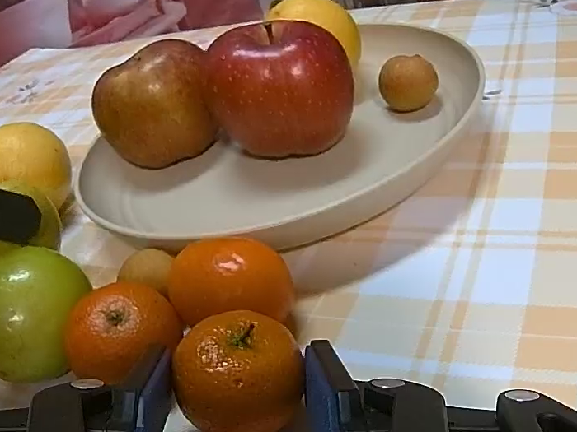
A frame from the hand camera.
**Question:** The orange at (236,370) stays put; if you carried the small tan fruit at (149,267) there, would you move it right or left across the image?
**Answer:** right

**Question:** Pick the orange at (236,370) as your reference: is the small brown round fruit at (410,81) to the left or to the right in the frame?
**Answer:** right

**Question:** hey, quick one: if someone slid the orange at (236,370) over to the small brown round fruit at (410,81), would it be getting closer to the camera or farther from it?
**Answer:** farther

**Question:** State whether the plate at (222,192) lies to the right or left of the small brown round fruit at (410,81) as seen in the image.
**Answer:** left

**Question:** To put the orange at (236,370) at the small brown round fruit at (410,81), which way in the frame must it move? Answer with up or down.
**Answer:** up

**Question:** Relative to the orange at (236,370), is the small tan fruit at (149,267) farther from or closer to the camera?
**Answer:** farther

